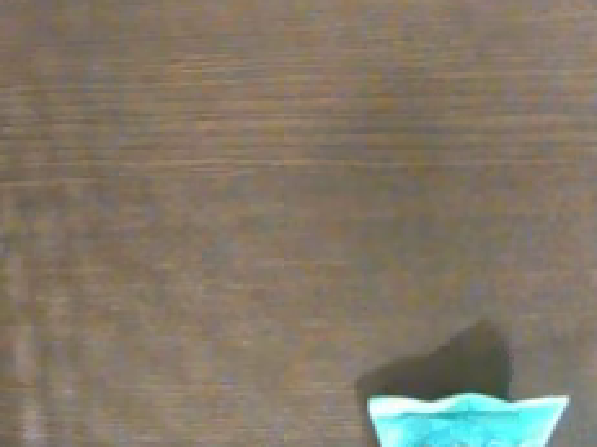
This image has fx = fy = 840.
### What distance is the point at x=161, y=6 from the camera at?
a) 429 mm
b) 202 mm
a) 429 mm

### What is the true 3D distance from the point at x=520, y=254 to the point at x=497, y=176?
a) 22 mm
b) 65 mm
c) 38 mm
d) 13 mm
c) 38 mm

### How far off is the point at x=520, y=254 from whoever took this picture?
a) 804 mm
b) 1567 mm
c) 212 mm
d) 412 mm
d) 412 mm

